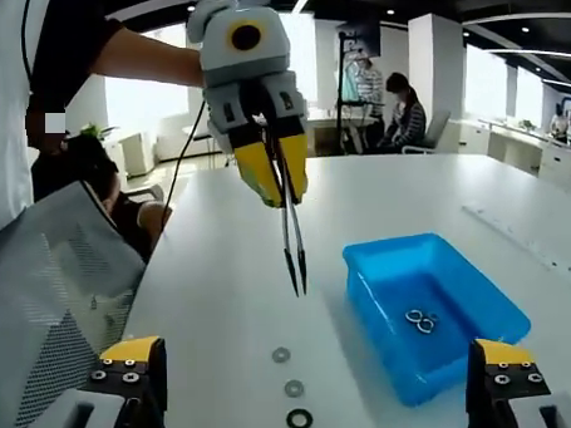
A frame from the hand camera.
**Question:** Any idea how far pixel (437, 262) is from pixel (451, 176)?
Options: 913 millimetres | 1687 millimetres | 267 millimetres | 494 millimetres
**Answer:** 494 millimetres

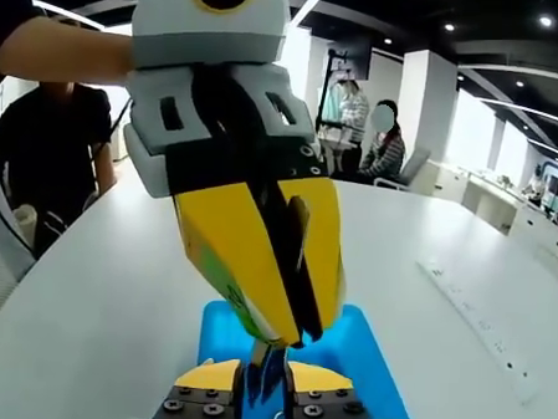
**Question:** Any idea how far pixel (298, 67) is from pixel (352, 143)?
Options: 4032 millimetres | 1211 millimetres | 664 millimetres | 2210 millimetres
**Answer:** 2210 millimetres

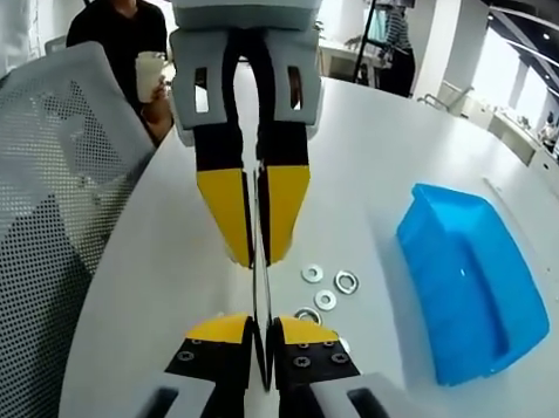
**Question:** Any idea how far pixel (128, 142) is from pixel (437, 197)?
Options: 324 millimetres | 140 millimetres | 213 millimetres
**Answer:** 324 millimetres

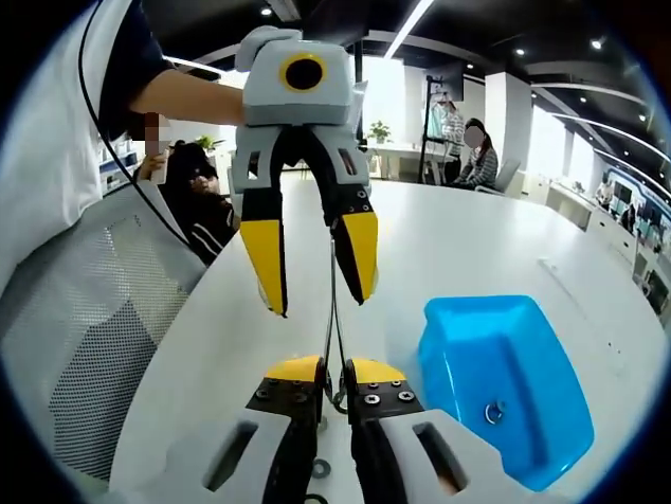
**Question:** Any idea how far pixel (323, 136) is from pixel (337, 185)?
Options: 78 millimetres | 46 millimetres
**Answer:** 46 millimetres

